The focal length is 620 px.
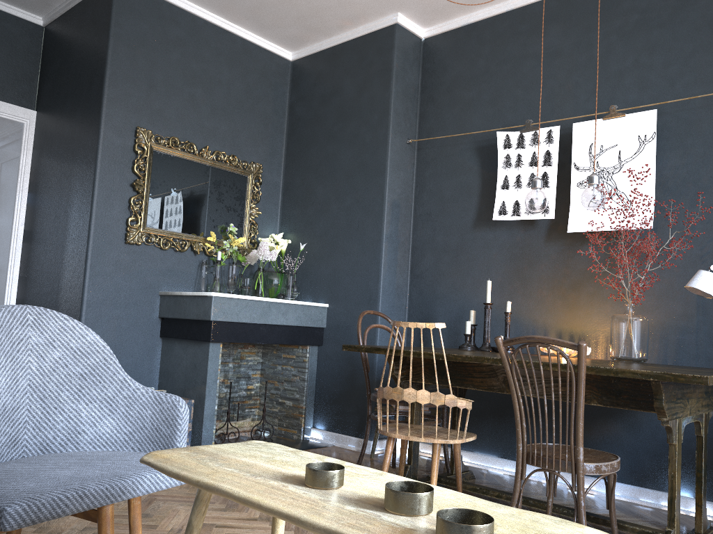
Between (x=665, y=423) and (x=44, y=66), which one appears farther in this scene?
(x=44, y=66)

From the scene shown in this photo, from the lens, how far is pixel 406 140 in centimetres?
437

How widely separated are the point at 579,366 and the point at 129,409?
1.41 metres

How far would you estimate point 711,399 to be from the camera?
2674 millimetres

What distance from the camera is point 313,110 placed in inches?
189

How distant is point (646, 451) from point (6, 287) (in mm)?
4324

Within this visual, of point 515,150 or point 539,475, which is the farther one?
point 515,150

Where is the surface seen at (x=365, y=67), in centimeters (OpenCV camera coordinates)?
(7, -152, 446)

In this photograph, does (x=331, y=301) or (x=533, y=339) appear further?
(x=331, y=301)

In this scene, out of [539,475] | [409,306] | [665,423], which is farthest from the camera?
[409,306]

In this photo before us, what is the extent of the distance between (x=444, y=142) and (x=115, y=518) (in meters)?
3.07

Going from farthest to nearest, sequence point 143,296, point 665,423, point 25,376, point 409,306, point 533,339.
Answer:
point 409,306
point 143,296
point 665,423
point 533,339
point 25,376

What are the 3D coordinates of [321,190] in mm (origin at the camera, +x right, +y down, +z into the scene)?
(-264, -647, 4639)

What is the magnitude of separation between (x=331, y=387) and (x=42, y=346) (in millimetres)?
2787

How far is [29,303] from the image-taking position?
14.2 feet

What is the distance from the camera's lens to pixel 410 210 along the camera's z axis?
173 inches

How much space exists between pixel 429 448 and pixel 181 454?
313cm

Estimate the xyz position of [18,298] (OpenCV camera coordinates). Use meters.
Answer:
(-2.45, 0.16, 4.47)

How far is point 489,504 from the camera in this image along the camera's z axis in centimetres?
95

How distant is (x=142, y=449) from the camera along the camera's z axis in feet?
5.92

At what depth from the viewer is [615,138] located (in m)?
3.39

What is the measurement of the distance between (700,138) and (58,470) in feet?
10.7

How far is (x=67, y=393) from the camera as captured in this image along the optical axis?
1.76 m
